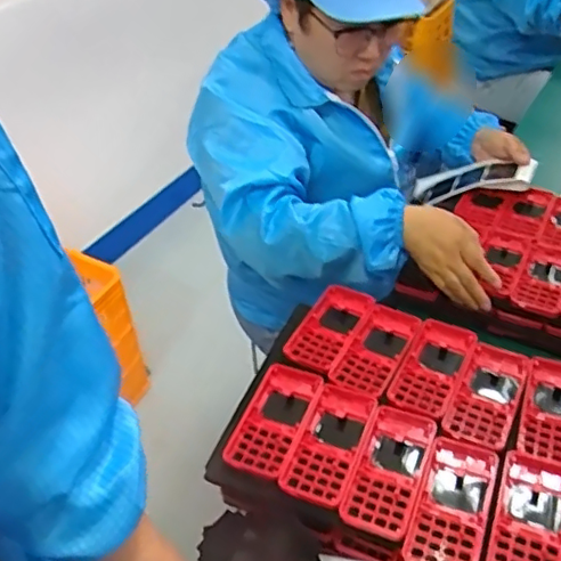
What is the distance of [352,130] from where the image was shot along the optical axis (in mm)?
999

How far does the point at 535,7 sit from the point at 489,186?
0.918 metres

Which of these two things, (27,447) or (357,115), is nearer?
(27,447)

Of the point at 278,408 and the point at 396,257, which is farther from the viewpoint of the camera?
the point at 396,257

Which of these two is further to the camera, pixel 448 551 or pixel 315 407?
pixel 315 407

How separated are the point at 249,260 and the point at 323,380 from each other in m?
0.289

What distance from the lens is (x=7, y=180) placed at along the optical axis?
35.6cm

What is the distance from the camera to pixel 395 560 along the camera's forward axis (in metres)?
0.613

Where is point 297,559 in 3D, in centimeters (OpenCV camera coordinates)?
(1.6, 25.1, 59.5)

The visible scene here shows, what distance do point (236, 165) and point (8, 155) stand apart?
548 millimetres

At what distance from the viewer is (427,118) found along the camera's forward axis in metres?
1.147

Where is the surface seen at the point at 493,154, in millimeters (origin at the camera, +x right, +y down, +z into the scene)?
(352, -208, 1037)

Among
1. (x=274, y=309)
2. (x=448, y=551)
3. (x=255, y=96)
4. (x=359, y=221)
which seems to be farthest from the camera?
(x=274, y=309)

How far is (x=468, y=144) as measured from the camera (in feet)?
3.560

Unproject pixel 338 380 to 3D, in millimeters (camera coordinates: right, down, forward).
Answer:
(63, 108, 702)

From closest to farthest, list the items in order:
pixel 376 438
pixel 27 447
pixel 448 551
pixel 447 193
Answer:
pixel 27 447, pixel 448 551, pixel 376 438, pixel 447 193

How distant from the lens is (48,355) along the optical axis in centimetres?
40.0

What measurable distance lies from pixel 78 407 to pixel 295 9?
0.662 metres

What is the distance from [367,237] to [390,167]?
0.265m

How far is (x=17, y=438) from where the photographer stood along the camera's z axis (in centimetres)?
40.7

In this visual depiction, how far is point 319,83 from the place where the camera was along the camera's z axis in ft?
3.097

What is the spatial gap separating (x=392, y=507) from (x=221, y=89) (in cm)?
60.7

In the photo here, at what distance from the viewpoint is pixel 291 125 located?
921 millimetres
